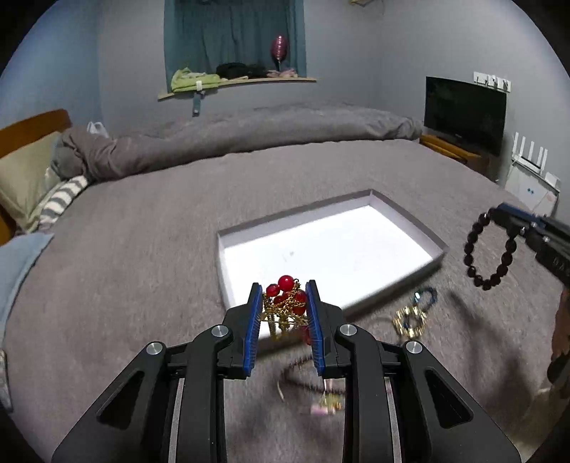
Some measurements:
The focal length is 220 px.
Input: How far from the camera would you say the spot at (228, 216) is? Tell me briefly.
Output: Roughly 40.7 centimeters.
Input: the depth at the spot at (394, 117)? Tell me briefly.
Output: It's 85.5 centimeters away.
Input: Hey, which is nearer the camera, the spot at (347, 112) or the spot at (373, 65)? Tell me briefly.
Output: The spot at (347, 112) is nearer the lens.
